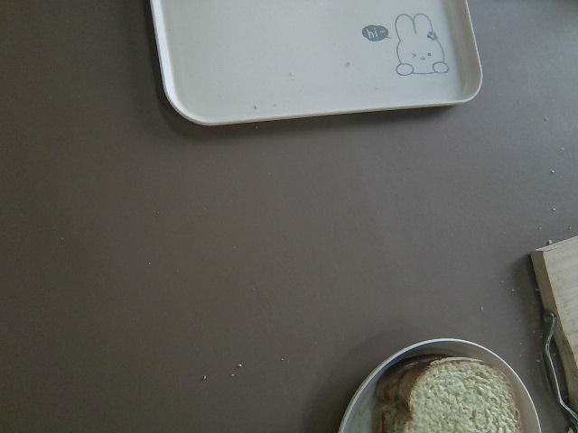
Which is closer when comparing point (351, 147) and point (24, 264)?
point (24, 264)

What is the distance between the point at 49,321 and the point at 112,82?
0.612 ft

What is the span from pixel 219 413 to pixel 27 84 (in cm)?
28.9

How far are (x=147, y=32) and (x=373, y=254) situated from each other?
0.268 m

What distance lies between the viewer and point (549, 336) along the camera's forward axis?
0.410 meters

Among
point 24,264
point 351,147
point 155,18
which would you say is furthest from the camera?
point 351,147

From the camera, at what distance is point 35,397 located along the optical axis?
291 mm

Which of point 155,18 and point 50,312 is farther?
point 155,18

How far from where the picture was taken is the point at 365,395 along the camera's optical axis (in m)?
0.353

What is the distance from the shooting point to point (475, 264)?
405 millimetres

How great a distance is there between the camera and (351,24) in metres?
0.396

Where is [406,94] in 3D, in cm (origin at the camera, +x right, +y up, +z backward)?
(11.3, 12.0, -40.3)

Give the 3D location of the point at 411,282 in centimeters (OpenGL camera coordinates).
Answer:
(11.1, -5.8, -38.3)

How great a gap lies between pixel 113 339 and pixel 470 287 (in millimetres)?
316

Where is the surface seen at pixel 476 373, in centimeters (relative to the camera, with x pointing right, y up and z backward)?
(15.3, -12.7, -34.3)

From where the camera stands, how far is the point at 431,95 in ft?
1.346

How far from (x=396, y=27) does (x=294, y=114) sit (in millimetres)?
146

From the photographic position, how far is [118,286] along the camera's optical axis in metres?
0.315

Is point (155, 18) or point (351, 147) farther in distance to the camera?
point (351, 147)

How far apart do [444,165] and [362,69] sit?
0.122 meters

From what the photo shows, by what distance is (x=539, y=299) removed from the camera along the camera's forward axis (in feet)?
1.382

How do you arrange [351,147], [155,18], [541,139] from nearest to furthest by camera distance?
[155,18] → [351,147] → [541,139]

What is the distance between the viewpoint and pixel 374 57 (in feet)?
1.306
